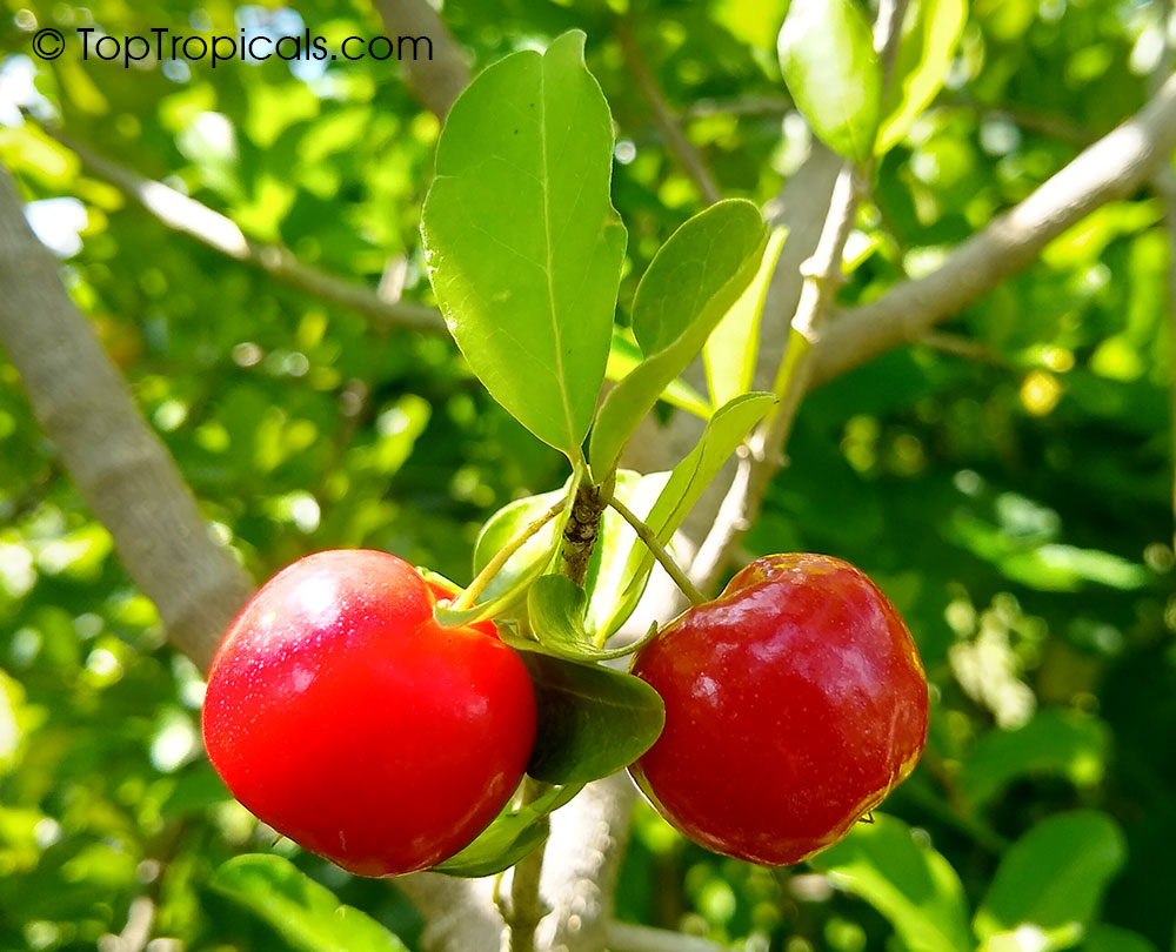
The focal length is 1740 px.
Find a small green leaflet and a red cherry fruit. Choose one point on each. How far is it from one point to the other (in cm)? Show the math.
Small green leaflet: pixel (530, 235), depth ~ 12.5 cm
Red cherry fruit: pixel (366, 715), depth ~ 12.2 cm
Gap in the image plane ~ 3.6 cm
Depth gap = 12.5 - 12.2 = 0.3 cm
Distance = sqrt(gap in the image plane**2 + depth gap**2) = sqrt(3.6**2 + 0.3**2) = 3.6 cm
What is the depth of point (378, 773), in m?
0.122
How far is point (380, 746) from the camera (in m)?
0.122
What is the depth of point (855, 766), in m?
0.129
